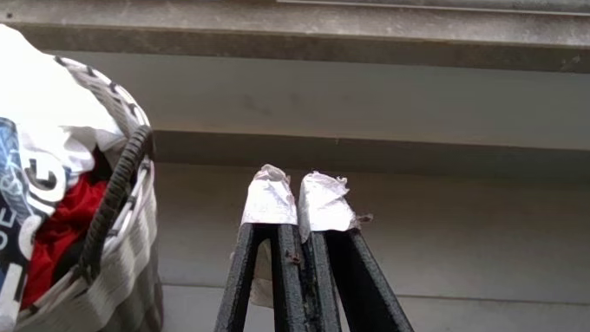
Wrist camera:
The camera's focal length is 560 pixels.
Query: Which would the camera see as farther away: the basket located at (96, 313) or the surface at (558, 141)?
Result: The surface at (558, 141)
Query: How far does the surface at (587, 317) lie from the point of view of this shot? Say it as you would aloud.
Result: Eighty-two centimetres
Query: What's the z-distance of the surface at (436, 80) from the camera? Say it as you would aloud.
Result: Eighty-three centimetres
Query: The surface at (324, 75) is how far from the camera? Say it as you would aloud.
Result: Eighty-three centimetres
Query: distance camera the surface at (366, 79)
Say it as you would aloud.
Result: Eighty-three centimetres
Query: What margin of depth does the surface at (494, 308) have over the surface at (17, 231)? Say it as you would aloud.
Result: Forty-four centimetres
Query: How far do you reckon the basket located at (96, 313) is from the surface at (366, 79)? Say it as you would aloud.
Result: Fifty-one centimetres
